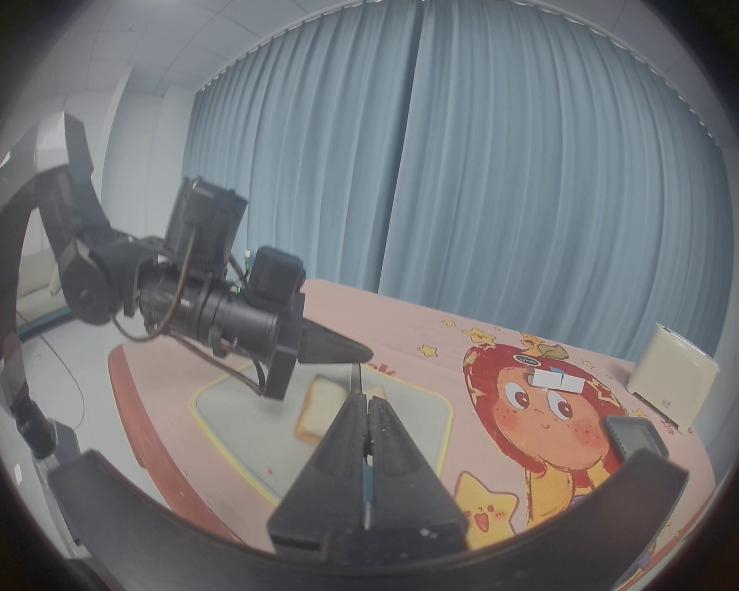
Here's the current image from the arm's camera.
Tell me whether the surface at column 541, row 227 is closer to the camera than the surface at column 225, row 282. no
depth from camera for the surface at column 295, row 192
Report lengths in centimetres. It's about 123.9 centimetres away.
What is the depth value of the surface at column 344, row 282 in centimetres? Approximately 121.4 centimetres.
When you look at this picture and think about how far things are from the camera, which would you say is nearer, the surface at column 433, row 311 or the surface at column 324, row 135? The surface at column 433, row 311 is closer.
Range to the surface at column 263, row 259 in centimetres? Looks like 13.2 centimetres.
